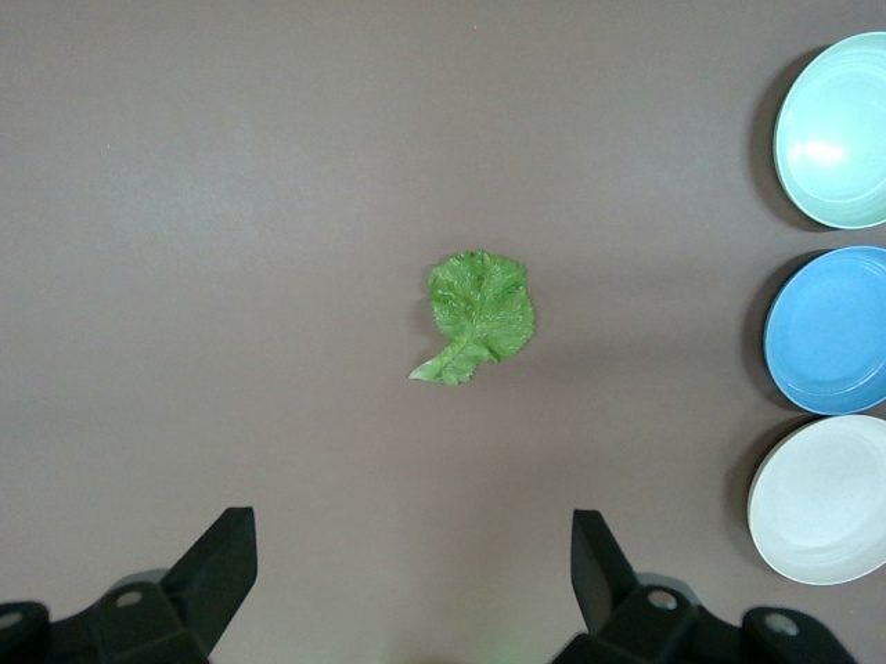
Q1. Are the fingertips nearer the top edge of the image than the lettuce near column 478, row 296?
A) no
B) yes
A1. A)

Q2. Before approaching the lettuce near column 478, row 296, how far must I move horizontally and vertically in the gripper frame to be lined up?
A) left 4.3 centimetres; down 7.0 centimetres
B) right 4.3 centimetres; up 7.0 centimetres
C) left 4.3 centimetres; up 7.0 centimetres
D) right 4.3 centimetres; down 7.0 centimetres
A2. B)

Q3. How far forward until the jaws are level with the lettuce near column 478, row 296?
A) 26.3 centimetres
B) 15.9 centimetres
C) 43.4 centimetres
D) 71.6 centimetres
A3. C)

